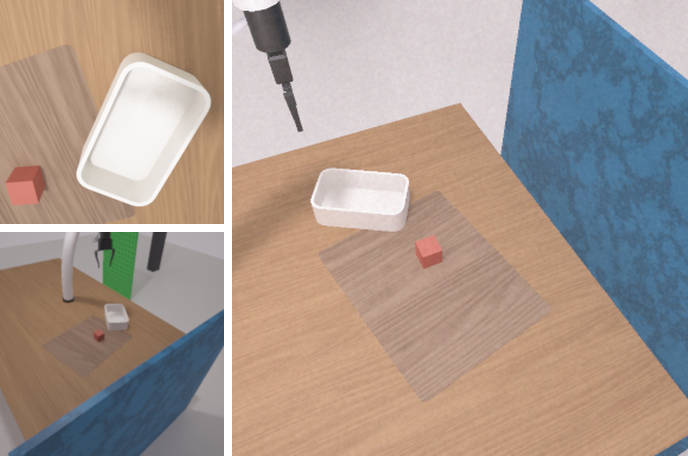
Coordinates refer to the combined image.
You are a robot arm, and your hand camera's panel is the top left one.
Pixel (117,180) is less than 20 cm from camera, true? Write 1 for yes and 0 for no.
0
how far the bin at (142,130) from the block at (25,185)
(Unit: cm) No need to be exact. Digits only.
22
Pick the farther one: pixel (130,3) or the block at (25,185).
block at (25,185)
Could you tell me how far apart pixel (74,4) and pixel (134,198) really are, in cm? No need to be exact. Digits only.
32
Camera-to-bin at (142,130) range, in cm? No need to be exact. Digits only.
49
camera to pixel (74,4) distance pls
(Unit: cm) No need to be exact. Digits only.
42
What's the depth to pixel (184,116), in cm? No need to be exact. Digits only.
47
